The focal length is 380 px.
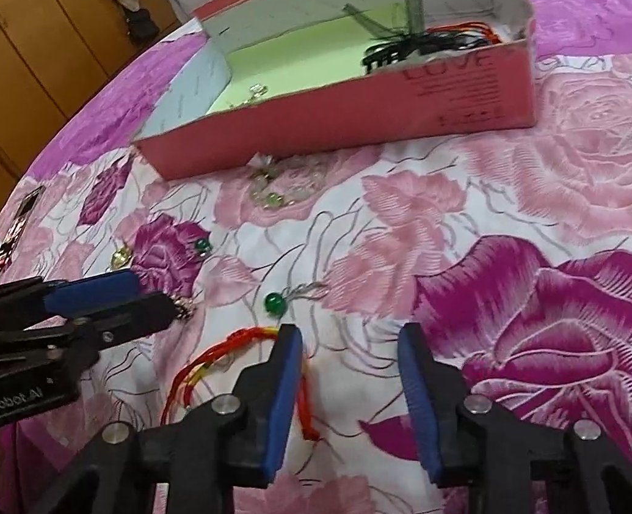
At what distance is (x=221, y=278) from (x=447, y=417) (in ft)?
0.44

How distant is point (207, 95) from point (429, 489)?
0.35 m

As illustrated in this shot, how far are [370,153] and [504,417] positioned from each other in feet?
0.51

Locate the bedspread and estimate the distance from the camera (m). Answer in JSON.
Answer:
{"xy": [589, 181], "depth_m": 0.124}

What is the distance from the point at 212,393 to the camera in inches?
5.80

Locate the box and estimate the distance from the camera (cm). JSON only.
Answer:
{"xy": [345, 114], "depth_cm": 18.1}

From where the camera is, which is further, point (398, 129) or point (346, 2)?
point (346, 2)

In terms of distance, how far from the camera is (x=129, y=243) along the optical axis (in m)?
0.24

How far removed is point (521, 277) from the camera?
0.12m

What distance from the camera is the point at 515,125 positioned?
16.3 centimetres

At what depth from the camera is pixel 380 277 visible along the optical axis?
0.14m

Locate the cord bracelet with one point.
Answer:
(236, 348)

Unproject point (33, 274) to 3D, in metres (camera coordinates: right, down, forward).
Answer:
(-0.270, 0.019, 0.283)

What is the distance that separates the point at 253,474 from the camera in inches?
2.57

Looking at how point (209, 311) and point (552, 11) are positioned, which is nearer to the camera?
point (209, 311)

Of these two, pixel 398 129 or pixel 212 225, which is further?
pixel 212 225

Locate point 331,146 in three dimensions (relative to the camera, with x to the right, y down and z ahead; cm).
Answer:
(0.8, -6.2, 20.7)

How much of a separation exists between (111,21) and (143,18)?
211 mm

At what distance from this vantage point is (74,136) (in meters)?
0.49

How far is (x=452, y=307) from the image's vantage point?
123 mm
